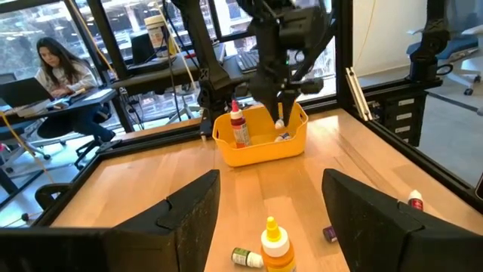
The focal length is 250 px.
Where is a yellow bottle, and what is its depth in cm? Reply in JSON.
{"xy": [277, 248], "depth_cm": 23.6}
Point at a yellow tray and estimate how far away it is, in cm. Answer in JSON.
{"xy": [266, 150], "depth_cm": 50.3}
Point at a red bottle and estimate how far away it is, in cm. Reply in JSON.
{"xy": [238, 123], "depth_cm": 53.8}
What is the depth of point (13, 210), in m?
2.098
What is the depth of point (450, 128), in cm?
188.3
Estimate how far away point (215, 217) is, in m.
0.096
